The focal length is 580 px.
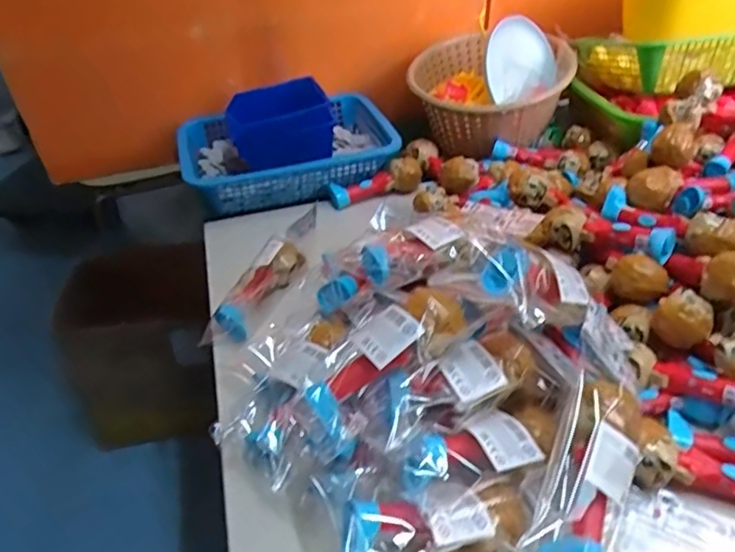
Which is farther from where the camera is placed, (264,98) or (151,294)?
(151,294)

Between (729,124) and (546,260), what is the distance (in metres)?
0.401

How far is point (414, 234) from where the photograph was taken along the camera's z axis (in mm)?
522

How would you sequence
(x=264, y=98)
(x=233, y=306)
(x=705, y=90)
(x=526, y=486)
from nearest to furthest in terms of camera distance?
(x=526, y=486) → (x=233, y=306) → (x=705, y=90) → (x=264, y=98)

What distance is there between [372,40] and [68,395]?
1036 millimetres

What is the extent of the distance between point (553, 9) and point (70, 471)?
1.463 m

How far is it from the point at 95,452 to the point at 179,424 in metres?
0.230

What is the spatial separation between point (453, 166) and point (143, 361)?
0.857 metres

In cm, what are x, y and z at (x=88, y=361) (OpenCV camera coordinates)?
(-61.2, 18.7, 127.5)

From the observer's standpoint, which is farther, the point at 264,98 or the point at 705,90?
the point at 264,98

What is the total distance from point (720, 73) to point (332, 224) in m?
0.524

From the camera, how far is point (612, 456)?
36.5 cm

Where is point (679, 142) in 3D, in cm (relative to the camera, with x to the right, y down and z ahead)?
(33.4, -14.3, 62.6)

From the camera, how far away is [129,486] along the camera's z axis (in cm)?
149.2

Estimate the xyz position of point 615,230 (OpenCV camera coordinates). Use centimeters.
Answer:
(23.8, -4.4, 56.2)

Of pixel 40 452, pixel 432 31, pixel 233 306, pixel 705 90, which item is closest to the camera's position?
pixel 233 306

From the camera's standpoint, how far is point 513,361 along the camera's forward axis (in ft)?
1.407

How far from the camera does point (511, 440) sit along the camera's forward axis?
1.303 ft

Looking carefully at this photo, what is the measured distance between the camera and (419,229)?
0.518 meters

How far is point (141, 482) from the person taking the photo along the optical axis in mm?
1493

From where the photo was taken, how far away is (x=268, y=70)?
3.338ft

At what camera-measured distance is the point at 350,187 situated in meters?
0.770
